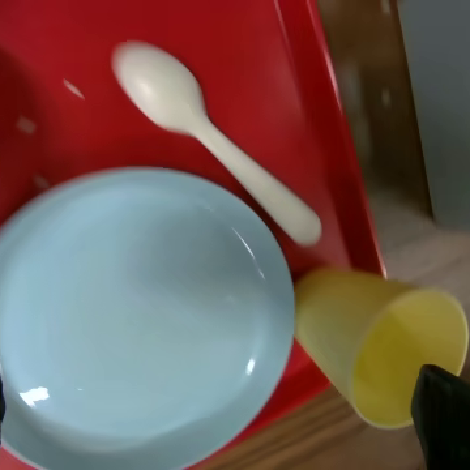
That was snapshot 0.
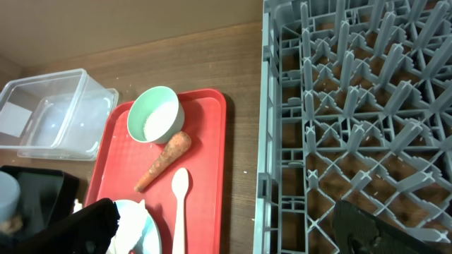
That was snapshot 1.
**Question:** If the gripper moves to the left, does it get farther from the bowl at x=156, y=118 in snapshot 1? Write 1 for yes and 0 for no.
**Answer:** 0

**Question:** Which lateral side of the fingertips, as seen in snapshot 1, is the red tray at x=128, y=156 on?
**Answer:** left

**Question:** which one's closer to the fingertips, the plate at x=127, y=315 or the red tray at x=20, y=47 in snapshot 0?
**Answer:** plate

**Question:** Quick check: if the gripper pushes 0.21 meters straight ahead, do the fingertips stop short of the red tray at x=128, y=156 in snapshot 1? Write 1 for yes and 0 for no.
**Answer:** 1

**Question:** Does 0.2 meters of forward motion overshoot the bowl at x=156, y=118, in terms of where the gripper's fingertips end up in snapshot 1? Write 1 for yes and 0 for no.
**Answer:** 0

